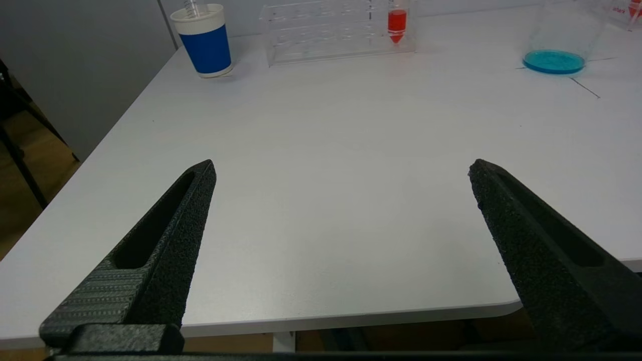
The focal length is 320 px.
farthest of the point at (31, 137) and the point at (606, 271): point at (31, 137)
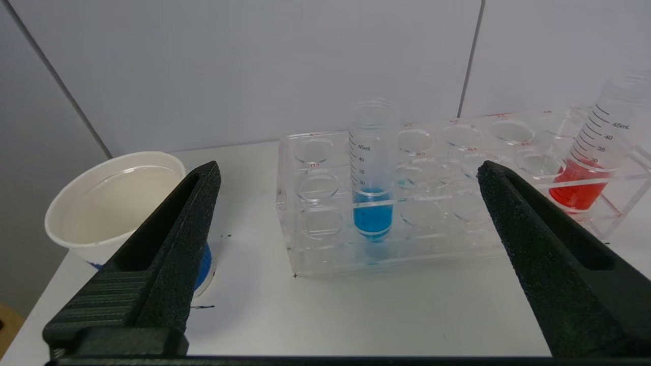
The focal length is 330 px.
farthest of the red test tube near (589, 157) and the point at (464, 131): point at (464, 131)
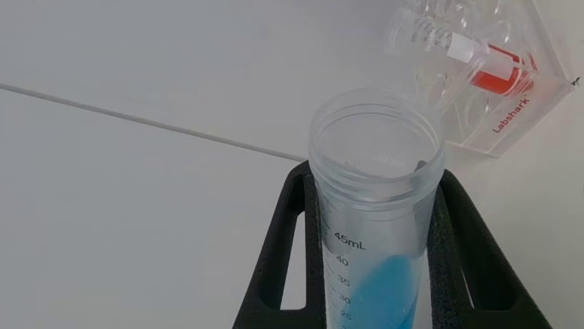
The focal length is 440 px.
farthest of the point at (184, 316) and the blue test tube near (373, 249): point at (184, 316)
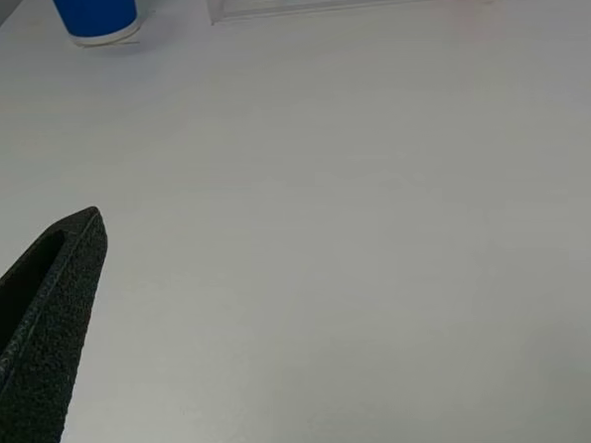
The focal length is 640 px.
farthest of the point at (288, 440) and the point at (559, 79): point at (559, 79)
